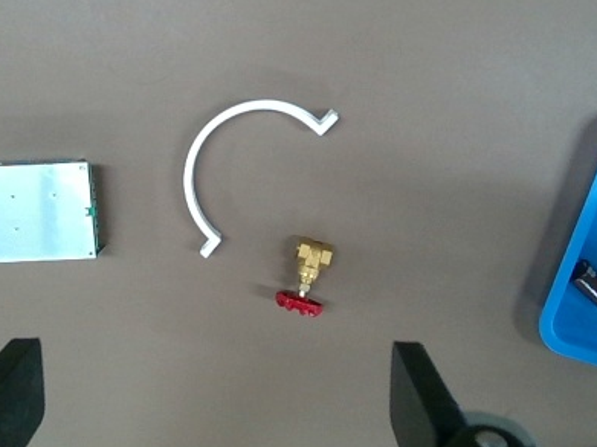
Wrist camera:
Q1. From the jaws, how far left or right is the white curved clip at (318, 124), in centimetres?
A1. 7 cm right

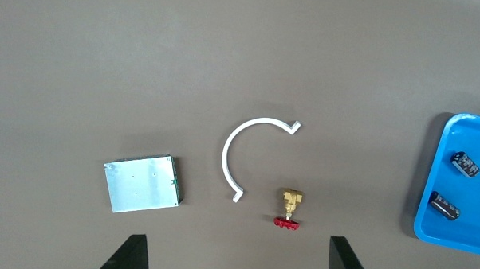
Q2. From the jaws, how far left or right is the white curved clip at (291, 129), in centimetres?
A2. 7 cm right

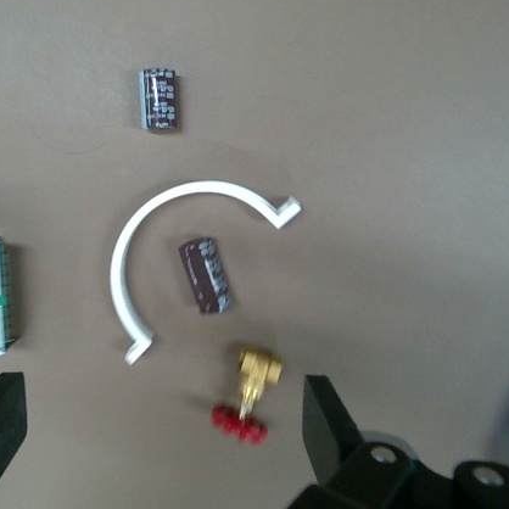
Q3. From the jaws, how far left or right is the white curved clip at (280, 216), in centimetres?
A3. 8 cm right

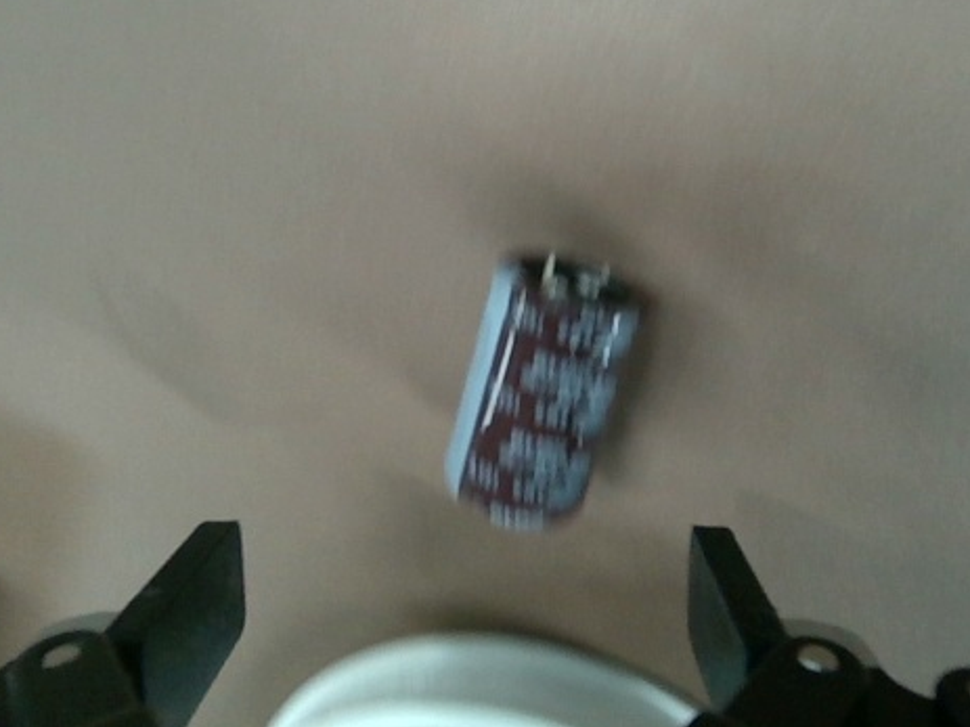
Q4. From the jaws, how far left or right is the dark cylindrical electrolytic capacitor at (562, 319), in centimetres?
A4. 2 cm right

